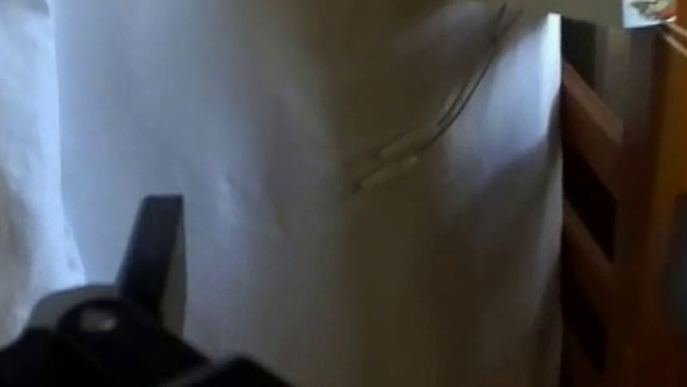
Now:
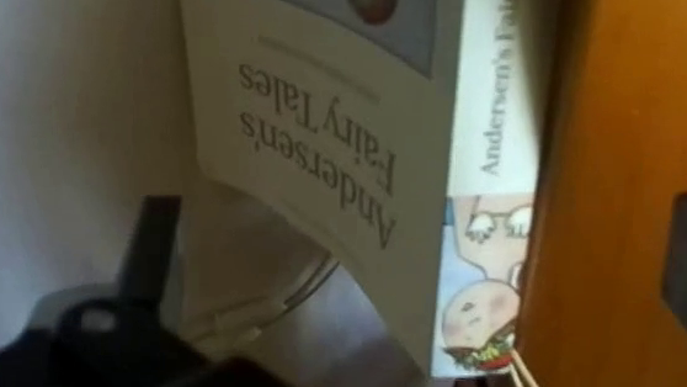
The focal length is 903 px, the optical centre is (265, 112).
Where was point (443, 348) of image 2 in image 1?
[630, 3]
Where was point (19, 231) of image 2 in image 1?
[223, 84]
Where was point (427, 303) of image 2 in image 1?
out of view
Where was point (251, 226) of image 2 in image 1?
[407, 56]
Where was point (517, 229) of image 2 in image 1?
out of view
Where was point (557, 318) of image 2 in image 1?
out of view
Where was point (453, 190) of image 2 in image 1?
out of view
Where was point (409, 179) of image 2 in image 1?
out of view
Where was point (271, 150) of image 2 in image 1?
out of view
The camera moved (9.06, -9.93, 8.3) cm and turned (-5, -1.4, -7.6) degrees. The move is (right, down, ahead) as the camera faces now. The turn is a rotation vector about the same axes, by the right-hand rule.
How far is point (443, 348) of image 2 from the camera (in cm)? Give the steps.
In image 1: (630, 3)
Lens distortion: small
Corrected for the turn = (630, 3) rotated by (5, 1.4, 7.6) degrees = (677, -27)
Disparity in y = -27 - 348 = -375 px
Pixels from centre = -27 - 112 = -139 px
Depth = (focal length × move down - pixels from centre × move ahead) / disparity = (903 × (-9.93) - (-139) × 8.3) / (-375) = (-8966.79 - (-1153.7)) / (-375) = -7813.09 / (-375) = 20.8 cm
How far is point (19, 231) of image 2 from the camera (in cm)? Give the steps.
In image 1: (223, 84)
Lens distortion: small
Corrected for the turn = (223, 84) rotated by (5, 1.4, 7.6) degrees = (254, 1)
Disparity in x = 254 - 19 = 235 px
Pixels from centre = 254 - 265 = -11 px
Depth = (focal length × move right - pixels from centre × move ahead) / disparity = (903 × 9.06 - (-11) × 8.3) / 235 = (8181.18 - (-91.3)) / 235 = 8272.48 / 235 = 35.2 cm
